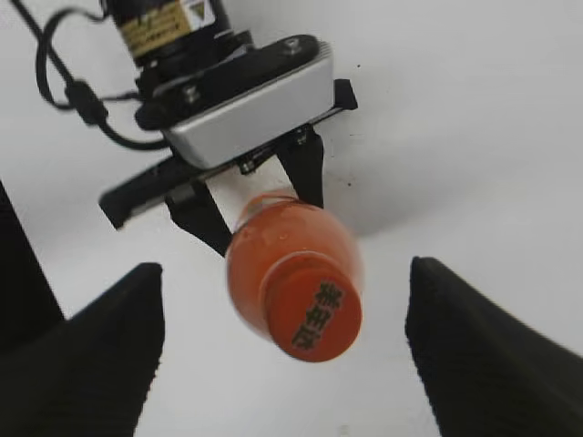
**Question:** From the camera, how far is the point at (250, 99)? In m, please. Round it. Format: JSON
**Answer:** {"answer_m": 0.18}

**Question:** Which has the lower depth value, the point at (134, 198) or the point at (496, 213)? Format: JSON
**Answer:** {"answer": "point at (134, 198)"}

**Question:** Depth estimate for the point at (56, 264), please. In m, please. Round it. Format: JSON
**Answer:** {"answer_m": 0.37}

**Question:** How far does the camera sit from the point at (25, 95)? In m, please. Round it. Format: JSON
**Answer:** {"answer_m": 0.35}

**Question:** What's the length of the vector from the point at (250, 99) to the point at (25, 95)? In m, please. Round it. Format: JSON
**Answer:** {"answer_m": 0.27}

